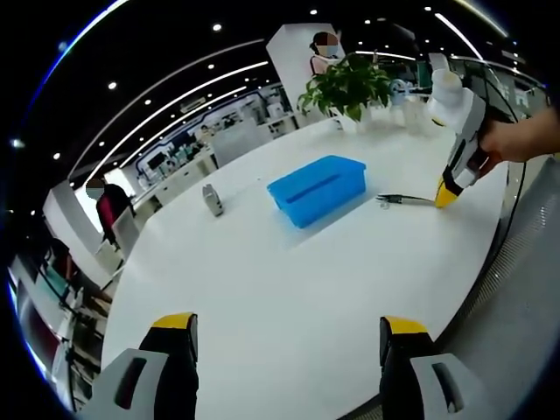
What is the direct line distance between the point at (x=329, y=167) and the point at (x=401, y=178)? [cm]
16.6 centimeters
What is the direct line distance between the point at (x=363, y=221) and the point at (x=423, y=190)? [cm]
14.7 centimeters
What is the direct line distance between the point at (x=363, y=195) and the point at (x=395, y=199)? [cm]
6.5 centimeters
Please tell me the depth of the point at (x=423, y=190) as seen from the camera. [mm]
279 millimeters
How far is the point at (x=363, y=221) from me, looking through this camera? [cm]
28.2 centimeters
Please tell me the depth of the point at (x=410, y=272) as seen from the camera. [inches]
7.3 inches
